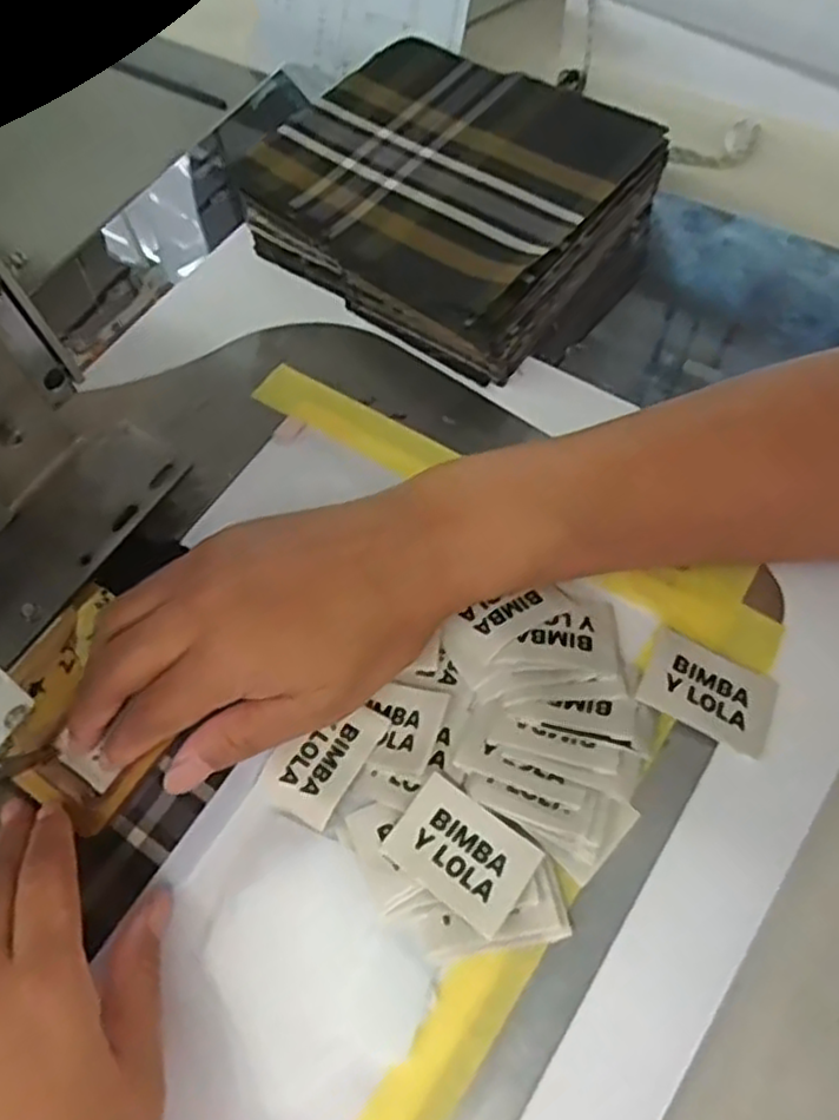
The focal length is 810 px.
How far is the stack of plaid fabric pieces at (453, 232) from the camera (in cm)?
42.4
